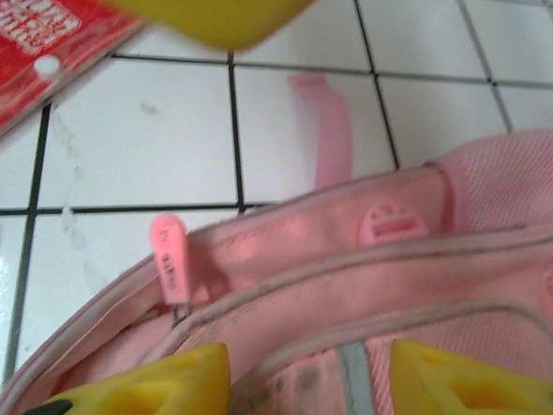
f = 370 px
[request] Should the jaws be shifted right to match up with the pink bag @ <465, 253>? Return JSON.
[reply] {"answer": true}
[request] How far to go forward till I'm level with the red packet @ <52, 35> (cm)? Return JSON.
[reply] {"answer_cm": 16.5}
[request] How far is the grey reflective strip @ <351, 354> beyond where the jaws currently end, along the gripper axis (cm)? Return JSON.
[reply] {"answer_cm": 1.3}
